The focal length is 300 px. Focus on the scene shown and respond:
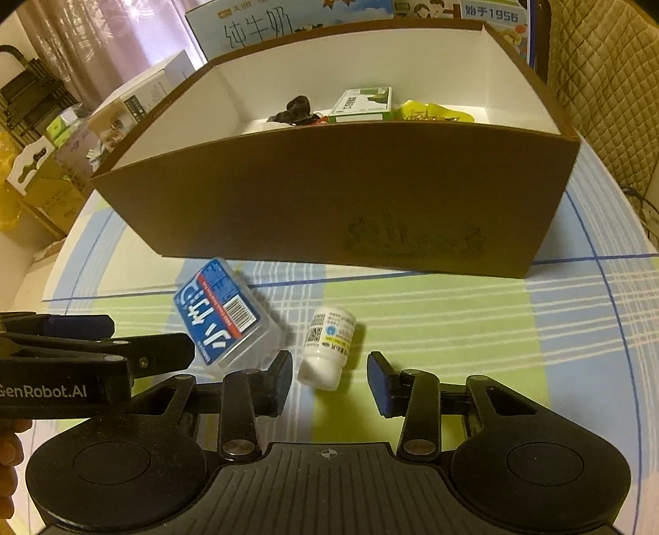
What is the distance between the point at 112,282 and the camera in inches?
11.83

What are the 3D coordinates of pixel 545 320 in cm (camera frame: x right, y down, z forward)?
(14.4, 2.4, 16.8)

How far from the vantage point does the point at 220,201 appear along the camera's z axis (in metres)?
0.190

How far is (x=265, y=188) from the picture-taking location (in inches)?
6.72

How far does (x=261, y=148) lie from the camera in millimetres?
144

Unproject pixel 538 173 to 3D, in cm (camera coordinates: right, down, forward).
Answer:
(9.8, -5.2, 11.3)

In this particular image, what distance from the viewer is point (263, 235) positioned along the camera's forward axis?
0.217 meters

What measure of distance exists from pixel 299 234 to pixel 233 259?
0.274 ft

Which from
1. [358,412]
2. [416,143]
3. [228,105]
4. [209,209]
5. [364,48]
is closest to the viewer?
[416,143]

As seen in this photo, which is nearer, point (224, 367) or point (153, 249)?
point (224, 367)

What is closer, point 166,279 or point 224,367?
point 224,367

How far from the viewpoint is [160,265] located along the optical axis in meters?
0.287

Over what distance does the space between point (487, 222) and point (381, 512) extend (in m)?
0.155

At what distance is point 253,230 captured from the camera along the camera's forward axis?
8.42 inches

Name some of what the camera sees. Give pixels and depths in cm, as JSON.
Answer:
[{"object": "box", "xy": [329, 193], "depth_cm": 16.4}, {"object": "small white pill bottle", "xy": [329, 345], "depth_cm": 17.4}, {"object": "case", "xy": [224, 317], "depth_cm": 19.5}]

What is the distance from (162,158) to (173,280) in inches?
5.56

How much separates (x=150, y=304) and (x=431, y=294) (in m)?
0.252

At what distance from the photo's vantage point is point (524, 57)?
0.272 metres
